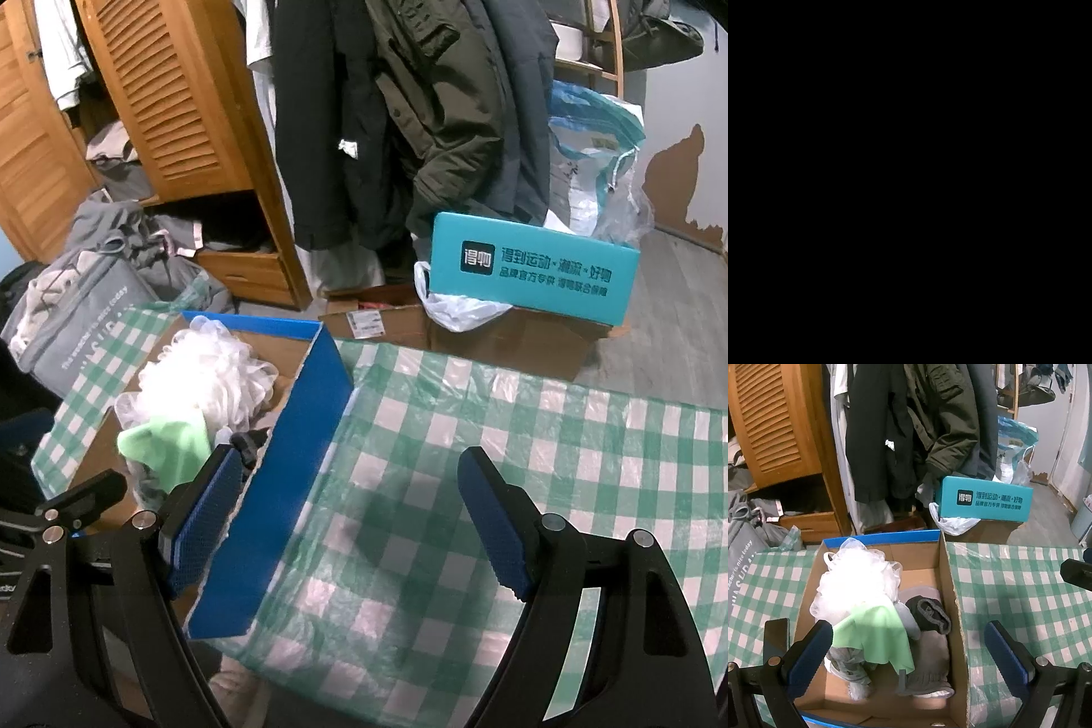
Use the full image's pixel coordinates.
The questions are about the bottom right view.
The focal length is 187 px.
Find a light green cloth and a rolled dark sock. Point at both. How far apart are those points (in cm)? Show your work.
Light green cloth: at (875, 636), depth ≈ 24.0 cm
Rolled dark sock: at (930, 614), depth ≈ 25.8 cm
Gap in the image plane ≈ 8.1 cm
Depth gap = 25.8 - 24.0 = 1.8 cm
Distance = √(gap in the image plane² + depth gap²) = √(8.1² + 1.8²) = 8.3 cm
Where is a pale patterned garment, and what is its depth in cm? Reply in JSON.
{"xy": [847, 666], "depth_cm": 23.1}
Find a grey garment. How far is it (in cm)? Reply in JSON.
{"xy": [933, 660], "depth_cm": 24.2}
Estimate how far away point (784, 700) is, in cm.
4.2
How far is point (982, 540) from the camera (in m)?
0.70
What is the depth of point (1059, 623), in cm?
32.1
